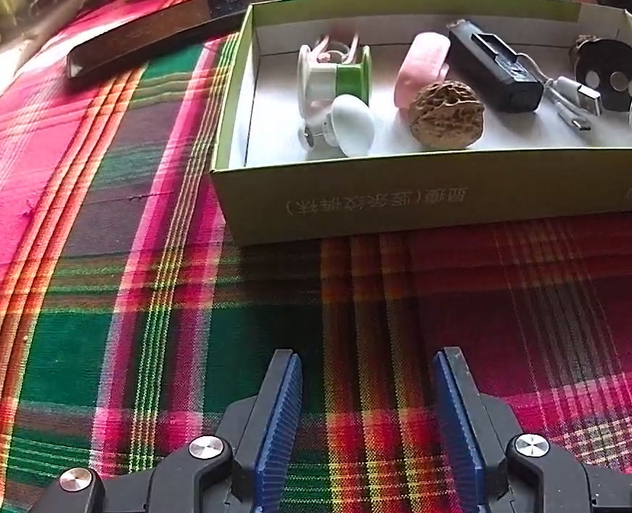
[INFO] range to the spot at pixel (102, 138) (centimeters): 22
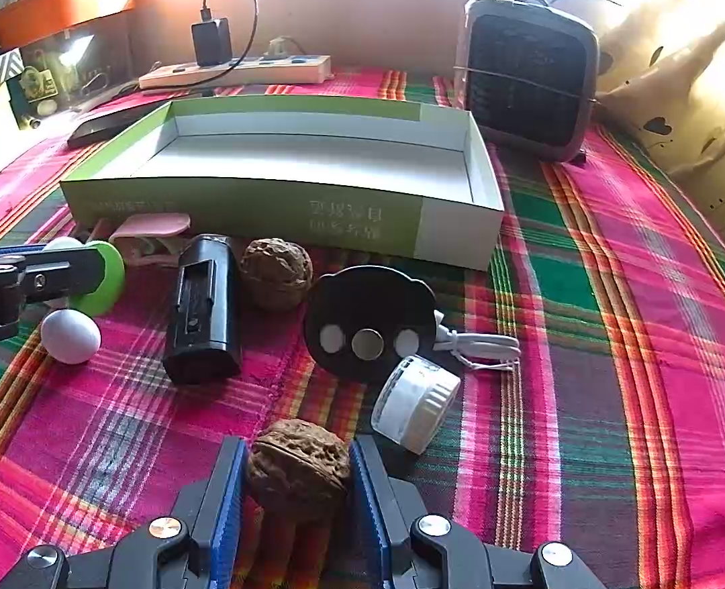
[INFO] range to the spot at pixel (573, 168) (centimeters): 32
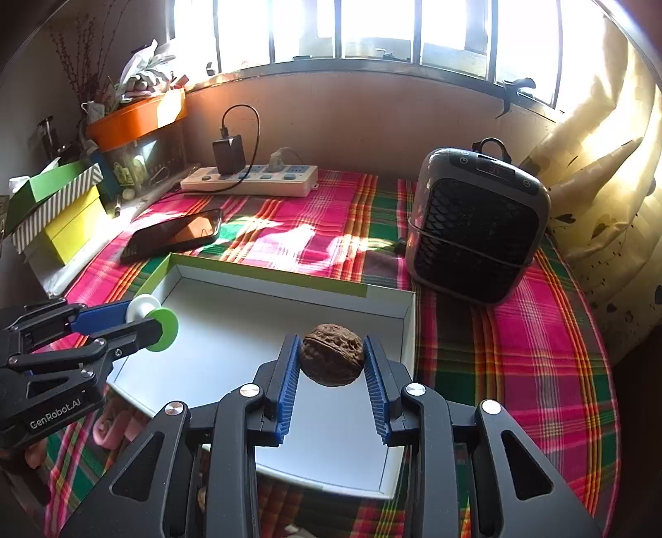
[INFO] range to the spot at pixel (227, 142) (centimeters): 35
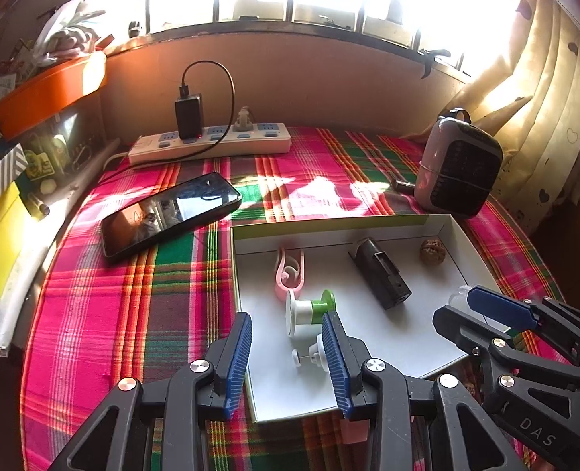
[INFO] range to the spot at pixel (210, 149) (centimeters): 34
